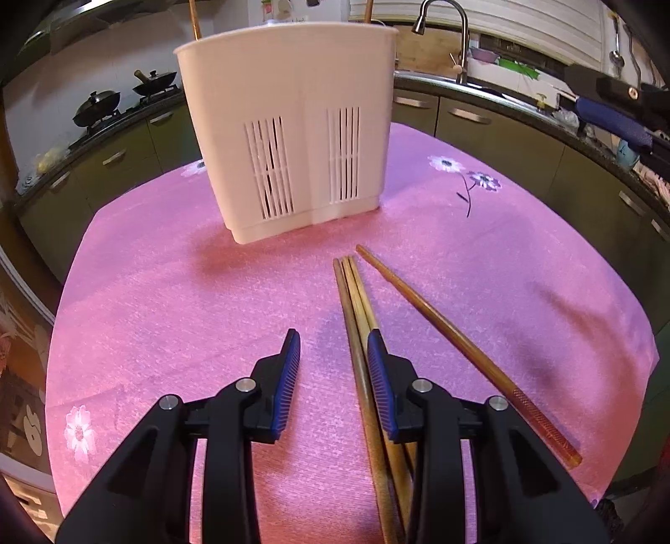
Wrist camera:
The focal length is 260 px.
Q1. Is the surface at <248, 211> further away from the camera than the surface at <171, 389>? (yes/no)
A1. Yes

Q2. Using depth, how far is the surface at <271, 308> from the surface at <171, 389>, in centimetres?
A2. About 8.4 cm

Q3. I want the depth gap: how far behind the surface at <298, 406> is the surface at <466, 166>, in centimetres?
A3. About 18.1 cm

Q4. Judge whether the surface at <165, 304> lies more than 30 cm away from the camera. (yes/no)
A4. No

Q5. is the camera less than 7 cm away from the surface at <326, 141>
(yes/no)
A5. No

